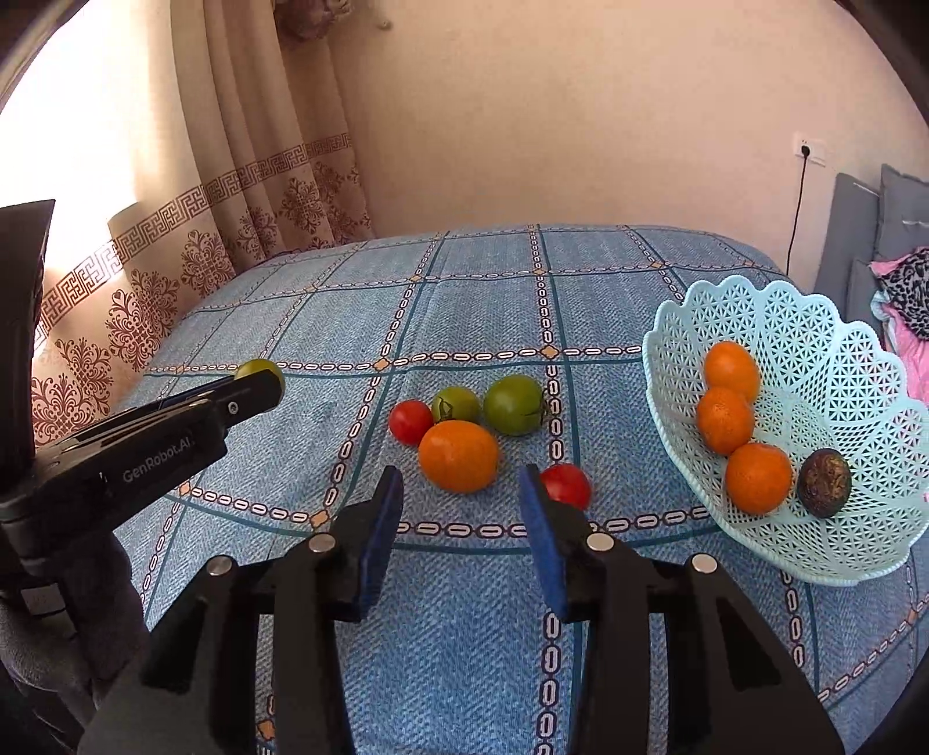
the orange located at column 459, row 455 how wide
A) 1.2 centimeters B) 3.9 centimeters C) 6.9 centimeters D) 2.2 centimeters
B) 3.9 centimeters
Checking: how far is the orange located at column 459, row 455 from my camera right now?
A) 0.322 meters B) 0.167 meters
B) 0.167 meters
